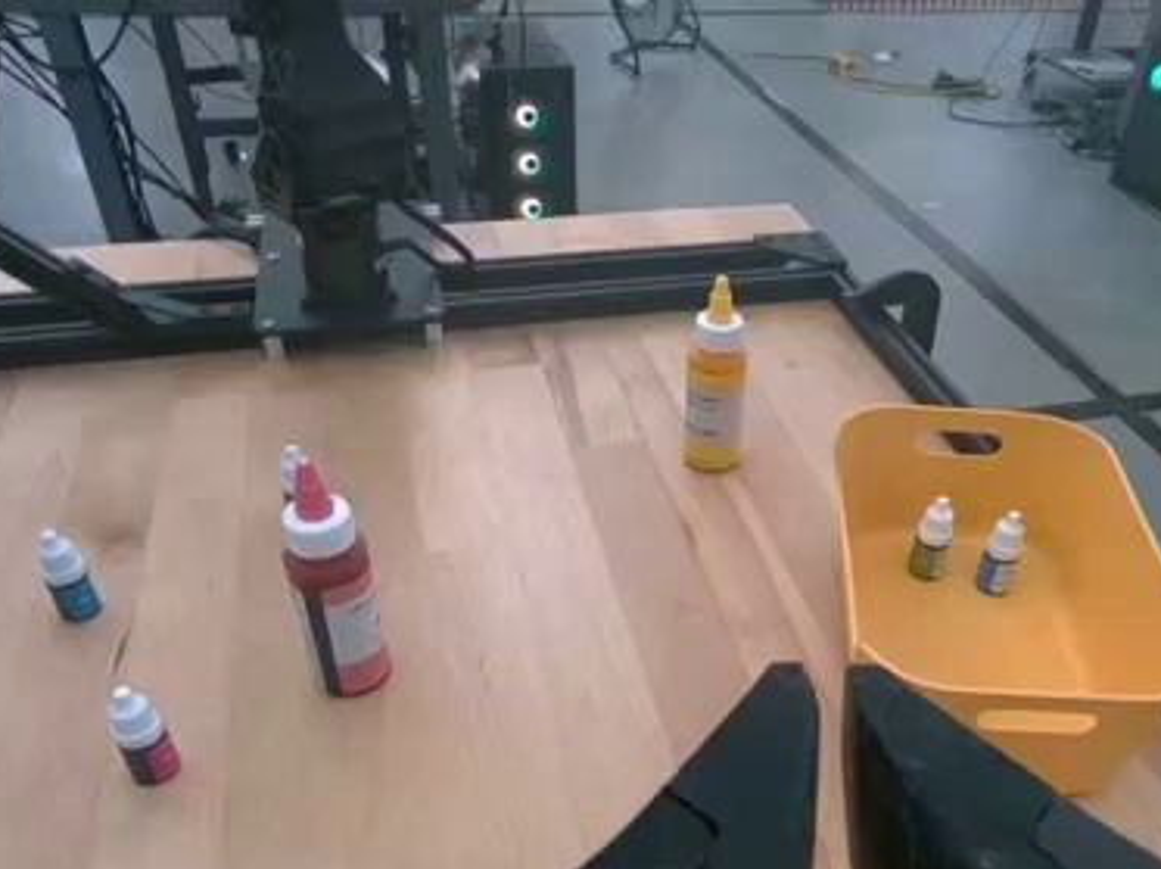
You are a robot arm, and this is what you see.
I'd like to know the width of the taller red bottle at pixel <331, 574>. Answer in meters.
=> Something like 0.033 meters.
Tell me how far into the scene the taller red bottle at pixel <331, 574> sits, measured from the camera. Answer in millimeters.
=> Around 422 millimeters.
